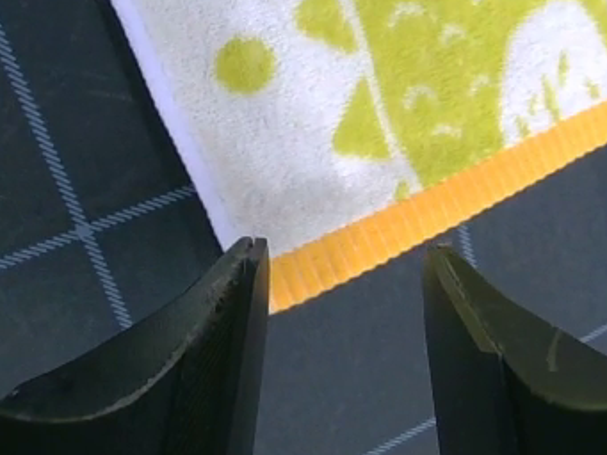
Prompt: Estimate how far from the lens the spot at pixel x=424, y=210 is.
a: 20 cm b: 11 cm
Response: a: 20 cm

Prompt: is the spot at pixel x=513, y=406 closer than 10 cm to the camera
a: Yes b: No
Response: a: Yes

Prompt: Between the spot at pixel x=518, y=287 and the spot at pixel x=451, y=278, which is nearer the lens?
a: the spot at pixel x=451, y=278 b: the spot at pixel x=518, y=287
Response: a: the spot at pixel x=451, y=278

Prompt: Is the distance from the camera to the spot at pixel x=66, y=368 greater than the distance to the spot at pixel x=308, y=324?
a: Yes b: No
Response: b: No

